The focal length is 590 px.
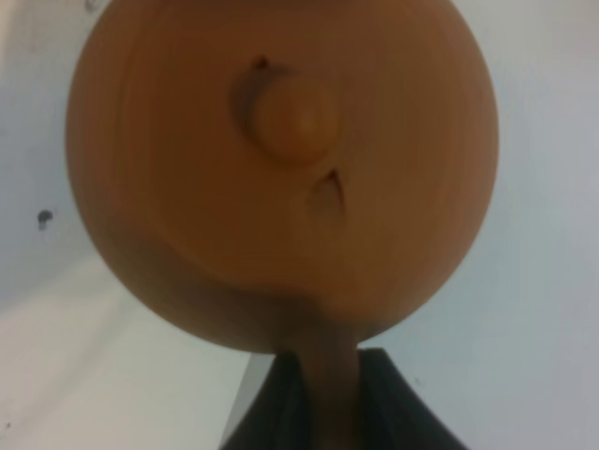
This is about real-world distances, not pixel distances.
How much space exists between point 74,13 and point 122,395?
0.559 ft

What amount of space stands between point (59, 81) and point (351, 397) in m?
0.136

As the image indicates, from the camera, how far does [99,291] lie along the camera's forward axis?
0.237 meters

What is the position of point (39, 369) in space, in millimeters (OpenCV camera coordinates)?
(-98, 55, 226)

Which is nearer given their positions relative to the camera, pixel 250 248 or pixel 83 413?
pixel 250 248

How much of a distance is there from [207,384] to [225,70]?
0.747 feet

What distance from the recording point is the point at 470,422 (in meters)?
0.333

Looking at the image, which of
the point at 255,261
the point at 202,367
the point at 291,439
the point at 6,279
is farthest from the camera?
the point at 202,367

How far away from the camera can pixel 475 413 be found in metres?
0.331

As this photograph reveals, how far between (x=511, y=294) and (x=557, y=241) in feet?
0.114

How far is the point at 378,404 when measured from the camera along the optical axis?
3.64 inches

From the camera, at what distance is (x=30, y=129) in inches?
7.21

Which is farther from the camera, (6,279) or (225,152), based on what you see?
(6,279)

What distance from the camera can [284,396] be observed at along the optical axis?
0.314ft

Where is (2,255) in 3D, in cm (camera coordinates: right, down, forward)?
(-9.5, 1.0, 19.2)

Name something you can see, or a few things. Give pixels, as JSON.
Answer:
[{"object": "brown teapot", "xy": [285, 186]}]

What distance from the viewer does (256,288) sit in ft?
0.431

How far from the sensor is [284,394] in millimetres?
96
